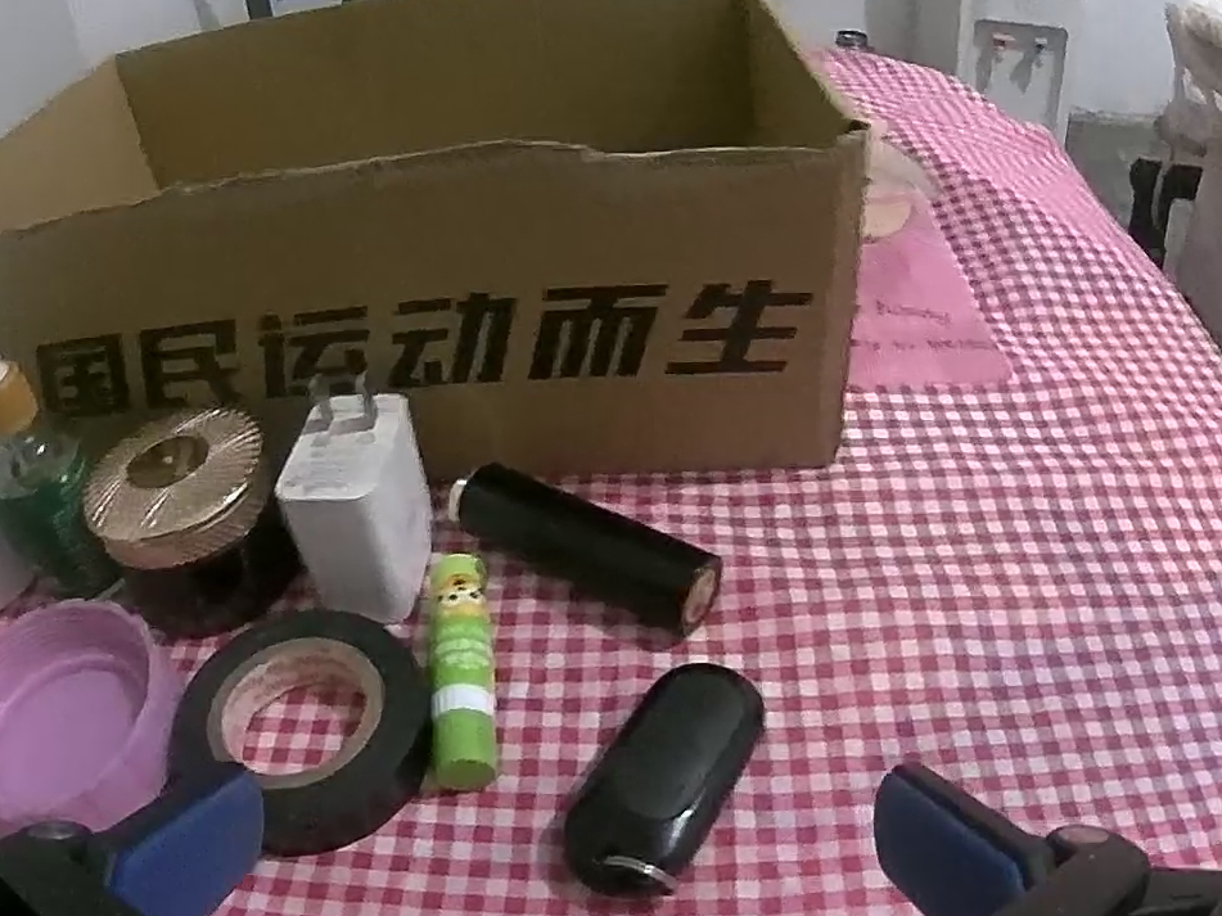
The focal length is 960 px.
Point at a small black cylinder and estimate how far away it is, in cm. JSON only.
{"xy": [619, 560], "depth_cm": 24.6}
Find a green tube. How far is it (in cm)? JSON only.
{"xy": [456, 601], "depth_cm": 24.5}
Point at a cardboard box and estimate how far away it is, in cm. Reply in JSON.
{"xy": [569, 212], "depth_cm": 22.8}
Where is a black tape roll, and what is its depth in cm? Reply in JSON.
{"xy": [334, 804], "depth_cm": 20.8}
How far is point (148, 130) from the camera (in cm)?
41.1
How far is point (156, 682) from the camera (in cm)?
22.5
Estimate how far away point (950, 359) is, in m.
0.33
